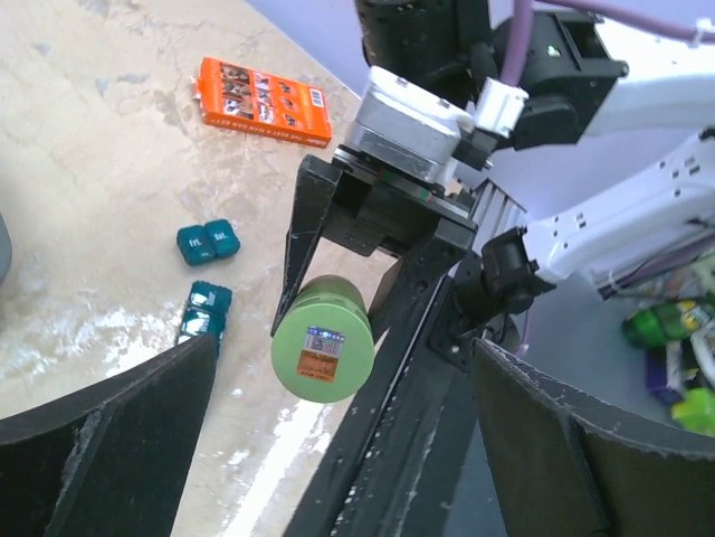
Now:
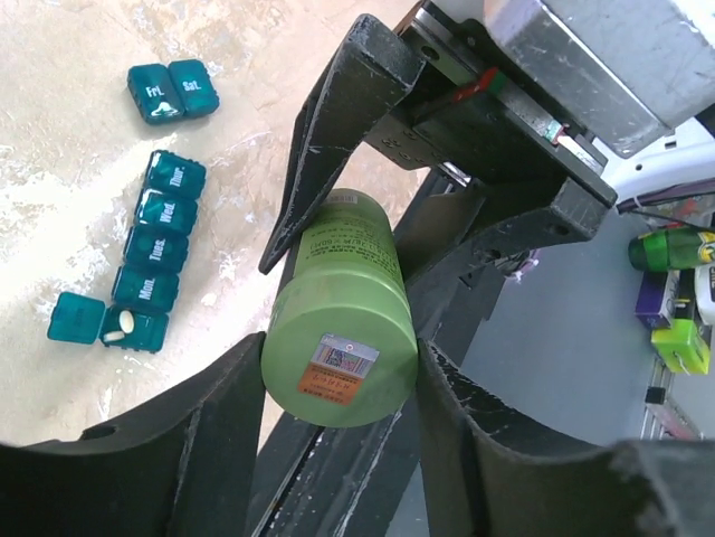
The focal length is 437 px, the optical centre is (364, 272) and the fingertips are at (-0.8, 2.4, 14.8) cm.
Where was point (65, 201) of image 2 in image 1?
[131, 324]
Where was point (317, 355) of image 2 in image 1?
[306, 343]
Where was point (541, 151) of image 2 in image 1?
[421, 207]
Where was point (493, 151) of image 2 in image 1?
[400, 217]
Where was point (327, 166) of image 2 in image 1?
[304, 245]
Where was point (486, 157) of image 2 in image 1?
[399, 223]
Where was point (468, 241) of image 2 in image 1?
[403, 277]
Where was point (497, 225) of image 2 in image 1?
[415, 260]
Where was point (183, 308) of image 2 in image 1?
[217, 400]
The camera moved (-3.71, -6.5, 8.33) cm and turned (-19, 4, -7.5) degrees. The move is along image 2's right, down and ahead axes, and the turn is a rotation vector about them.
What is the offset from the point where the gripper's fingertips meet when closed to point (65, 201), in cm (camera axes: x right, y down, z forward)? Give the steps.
In image 1: (131, 324)
Lens distortion: small
Without the rotation = (131, 324) rotated by (19, -4, 7.5) degrees = (87, 141)
Shift in y = 141 - 201 = -60 px
Pixels from centre = 141 - 272 = -131 px
Depth = (focal length · move down - pixels from centre · move ahead) / shift = (437 · (-6.5) - (-131) · 8.33) / (-60) = (-2840.5 - (-1091.23)) / (-60) = -1749.27 / (-60) = 29.2 cm
Right of the camera ≈ -20.3 cm
Down from the camera ≈ -4.7 cm
From the fingertips = (right, down, depth) - fingertips = (-20.3, -4.7, 29.2) - (-0.8, 2.4, 14.8) = (-19.5, -7.1, 14.4) cm
Between the fingers? no
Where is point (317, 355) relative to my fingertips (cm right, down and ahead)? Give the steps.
In image 1: (306, 343)
Lens distortion: small
Without the rotation = (306, 343) rotated by (19, -4, 7.5) degrees = (275, 187)
Shift in y = 187 - 355 = -168 px
Pixels from centre = 187 - 272 = -85 px
Depth = (focal length · move down - pixels from centre · move ahead) / shift = (437 · (-6.5) - (-85) · 8.33) / (-168) = (-2840.5 - (-708.05)) / (-168) = -2132.45 / (-168) = 12.7 cm
Right of the camera = (x - centre x) · depth / focal length = (317 - 364) · 12.7 / 437 = -1.4 cm
Down from the camera = (y - centre y) · depth / focal length = (355 - 272) · 12.7 / 437 = 2.4 cm
From the fingertips = (right, down, depth) - fingertips = (-1.4, 2.4, 12.7) - (-0.8, 2.4, 14.8) = (-0.6, 0.0, -2.1) cm
Between the fingers? maybe
